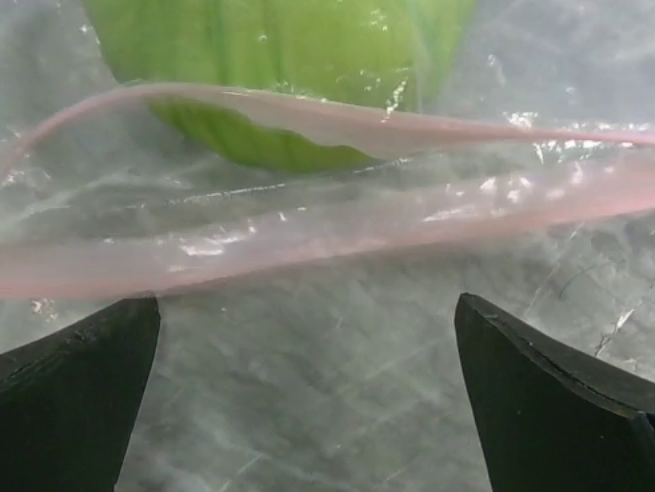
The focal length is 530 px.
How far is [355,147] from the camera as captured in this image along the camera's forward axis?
0.174 m

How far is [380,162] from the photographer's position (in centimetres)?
18.2

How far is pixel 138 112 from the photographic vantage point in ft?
0.555

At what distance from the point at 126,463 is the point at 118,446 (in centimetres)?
4.4

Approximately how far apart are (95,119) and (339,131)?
0.257ft

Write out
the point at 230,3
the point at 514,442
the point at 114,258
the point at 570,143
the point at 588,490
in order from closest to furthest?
1. the point at 588,490
2. the point at 514,442
3. the point at 230,3
4. the point at 114,258
5. the point at 570,143

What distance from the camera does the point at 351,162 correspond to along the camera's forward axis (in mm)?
179

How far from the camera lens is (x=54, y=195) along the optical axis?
6.41 inches

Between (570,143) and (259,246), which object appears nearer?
(259,246)

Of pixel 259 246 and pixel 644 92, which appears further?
pixel 644 92

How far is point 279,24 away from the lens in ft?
0.464

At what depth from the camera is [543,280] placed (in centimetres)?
18.9

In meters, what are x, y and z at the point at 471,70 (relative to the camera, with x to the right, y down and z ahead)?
(0.052, -0.064, 0.190)

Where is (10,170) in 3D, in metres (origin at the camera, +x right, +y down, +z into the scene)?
(-0.099, -0.024, 0.161)

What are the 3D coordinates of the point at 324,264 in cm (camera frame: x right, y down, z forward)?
(-0.1, 0.6, 17.6)

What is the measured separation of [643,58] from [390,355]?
153 millimetres

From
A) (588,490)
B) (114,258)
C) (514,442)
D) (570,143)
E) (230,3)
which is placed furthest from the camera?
(570,143)

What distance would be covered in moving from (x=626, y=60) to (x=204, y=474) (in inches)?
8.43

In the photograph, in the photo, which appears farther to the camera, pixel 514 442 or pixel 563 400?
pixel 514 442

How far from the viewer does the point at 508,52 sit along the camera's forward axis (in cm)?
19.4

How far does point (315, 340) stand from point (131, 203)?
7.4 centimetres

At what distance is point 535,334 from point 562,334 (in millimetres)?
89

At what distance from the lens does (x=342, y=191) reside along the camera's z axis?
0.179 m
